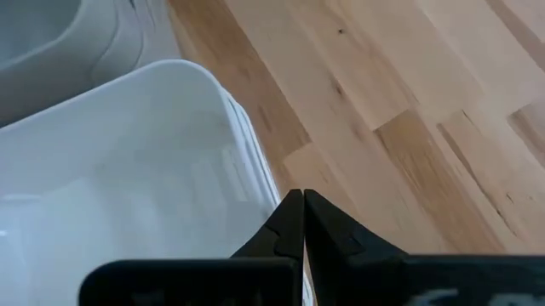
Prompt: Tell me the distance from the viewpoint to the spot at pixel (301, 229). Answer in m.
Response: 0.072

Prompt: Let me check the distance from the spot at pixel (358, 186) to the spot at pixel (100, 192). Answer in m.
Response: 0.195

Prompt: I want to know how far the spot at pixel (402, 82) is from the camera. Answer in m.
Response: 0.220

